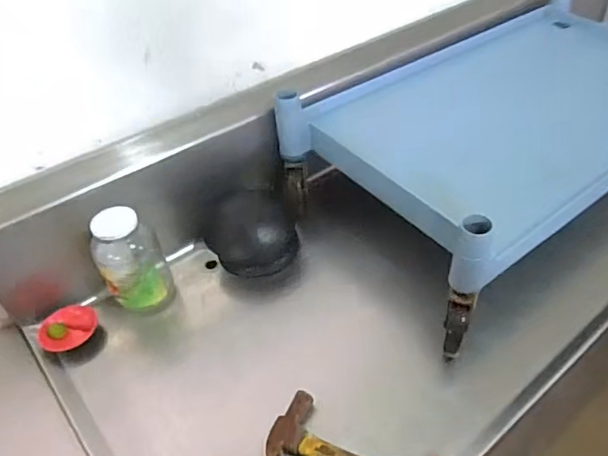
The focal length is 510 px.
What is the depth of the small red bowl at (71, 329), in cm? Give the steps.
Edge pixels: (37, 343), (97, 315)
Real size ≈ 10.8 cm
Apparent size = √((97 − 37)² + (343 − 315)²) = 66 px
Depth = focal length × real size ÷ apparent size = 510 × 10.8 ÷ 66 = 83.5 cm
